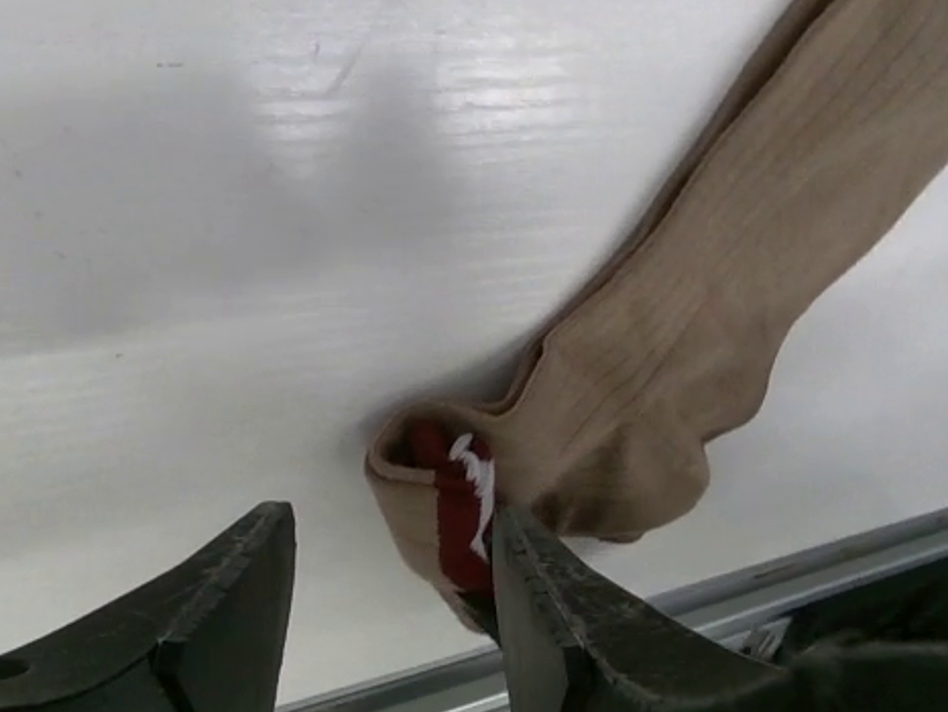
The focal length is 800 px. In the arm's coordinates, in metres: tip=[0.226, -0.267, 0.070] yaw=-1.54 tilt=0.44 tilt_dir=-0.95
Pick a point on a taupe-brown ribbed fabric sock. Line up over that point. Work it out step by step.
Taupe-brown ribbed fabric sock: at (912, 31)
Where the gripper would land: (307, 358)
Error right in the picture: about 0.157 m
Error up in the picture: about 0.064 m
Picture right, in the arm's axes = (cos(yaw), sin(yaw)) = (cos(-1.54), sin(-1.54)) = (0.031, -1.000)
Picture up, in the arm's axes = (-sin(yaw), cos(yaw)) = (1.000, 0.031)
Move = error right * picture right + error up * picture up = 0.157 * (0.031, -1.000) + 0.064 * (1.000, 0.031) = (0.069, -0.155) m
Target = tip + move = (0.226, -0.267) + (0.069, -0.155) = (0.295, -0.422) m
Distance to move = sqrt(0.069^2 + (-0.155)^2) = 0.170 m
Lined up already (within 0.02 m)? 0.170 >= 0.02, so no
